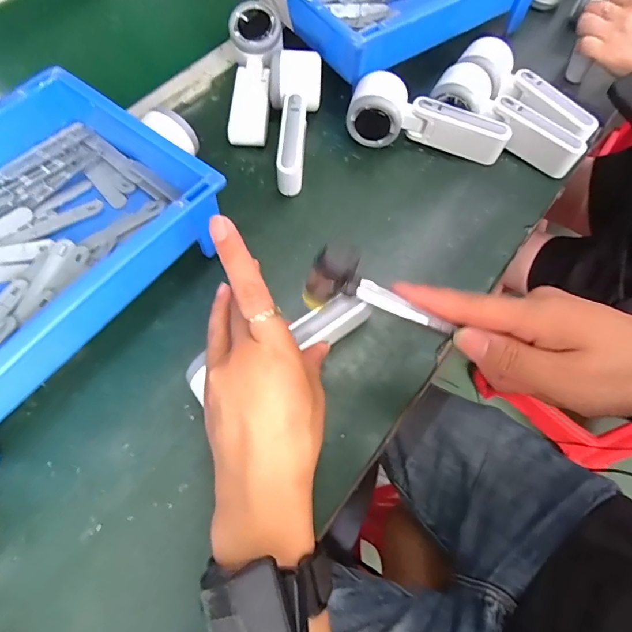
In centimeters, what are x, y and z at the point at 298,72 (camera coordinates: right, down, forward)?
(-1.9, -26.5, 45.9)

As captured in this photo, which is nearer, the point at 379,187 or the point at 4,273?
the point at 4,273

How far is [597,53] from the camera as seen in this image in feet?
1.54

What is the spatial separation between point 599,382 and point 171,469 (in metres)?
0.29

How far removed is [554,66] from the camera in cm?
55.6

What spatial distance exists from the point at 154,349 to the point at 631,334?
34.4 cm

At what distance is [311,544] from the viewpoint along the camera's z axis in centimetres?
23.3

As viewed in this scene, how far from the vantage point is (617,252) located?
59.8cm

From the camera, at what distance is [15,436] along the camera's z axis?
33.7 cm

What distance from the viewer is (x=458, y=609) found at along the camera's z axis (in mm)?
416

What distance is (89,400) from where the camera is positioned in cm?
35.0

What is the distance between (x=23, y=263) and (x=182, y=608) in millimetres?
299

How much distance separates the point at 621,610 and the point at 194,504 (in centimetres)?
36.6

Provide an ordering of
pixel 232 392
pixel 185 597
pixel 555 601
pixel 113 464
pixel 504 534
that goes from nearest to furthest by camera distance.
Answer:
pixel 232 392, pixel 185 597, pixel 113 464, pixel 555 601, pixel 504 534

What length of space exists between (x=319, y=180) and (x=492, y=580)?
17.27 inches

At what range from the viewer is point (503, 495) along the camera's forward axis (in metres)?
0.46

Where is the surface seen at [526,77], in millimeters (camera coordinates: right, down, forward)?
(230, -261, 463)

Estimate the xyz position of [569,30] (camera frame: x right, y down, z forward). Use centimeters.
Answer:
(34.7, -39.0, 57.9)

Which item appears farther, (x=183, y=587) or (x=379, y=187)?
(x=379, y=187)

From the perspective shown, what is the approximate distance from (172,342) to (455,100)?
37.5 centimetres

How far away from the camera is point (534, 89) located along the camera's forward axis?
45.7 cm

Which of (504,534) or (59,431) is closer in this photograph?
(59,431)

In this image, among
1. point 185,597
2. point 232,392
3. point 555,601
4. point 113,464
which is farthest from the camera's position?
point 555,601
